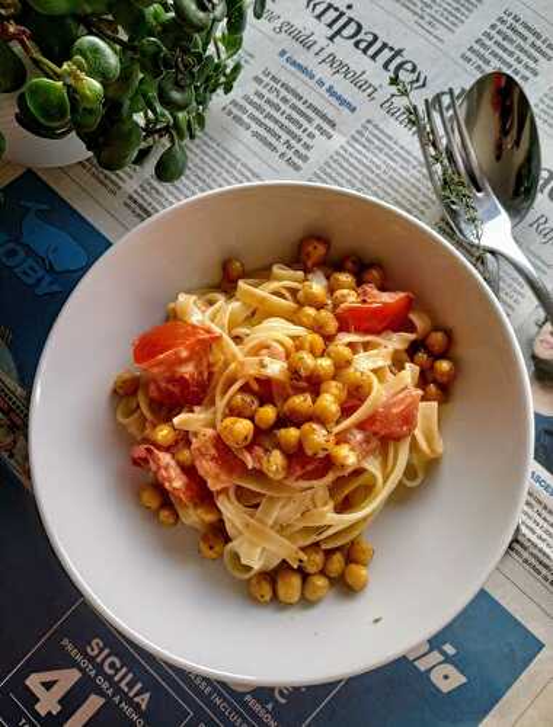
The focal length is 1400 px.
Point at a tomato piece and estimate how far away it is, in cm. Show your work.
Location: (170, 343)
Edge pixels: (134, 355), (217, 333)
Size in the image = sqrt((217 - 134)^2 + (355 - 333)^2) = 86 px
Real size ≈ 3.8 cm
Distance = focal length * real size / size in the image = 1400 * 3.8 / 86 = 61.9 cm
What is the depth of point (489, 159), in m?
0.68
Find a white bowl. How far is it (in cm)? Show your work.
Location: (406, 528)
Edge pixels: (40, 380), (515, 519)
Size in the image = sqrt((515 - 40)^2 + (519 - 380)^2) = 495 px
Real size ≈ 22.1 cm
Distance = focal length * real size / size in the image = 1400 * 22.1 / 495 = 62.5 cm
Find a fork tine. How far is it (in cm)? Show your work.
Location: (467, 146)
Edge pixels: (448, 89), (482, 189)
Size in the image = sqrt((482 - 448)^2 + (189 - 89)^2) = 106 px
Real size ≈ 5.1 cm
Distance = focal length * real size / size in the image = 1400 * 5.1 / 106 = 67.4 cm
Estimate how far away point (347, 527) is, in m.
0.63
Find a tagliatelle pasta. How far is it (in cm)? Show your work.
Location: (284, 419)
Edge pixels: (203, 553), (368, 285)
Size in the image = sqrt((368 - 203)^2 + (553 - 285)^2) = 315 px
Real size ≈ 14.0 cm
Distance = focal length * real size / size in the image = 1400 * 14.0 / 315 = 62.2 cm
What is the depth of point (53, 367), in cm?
62.5
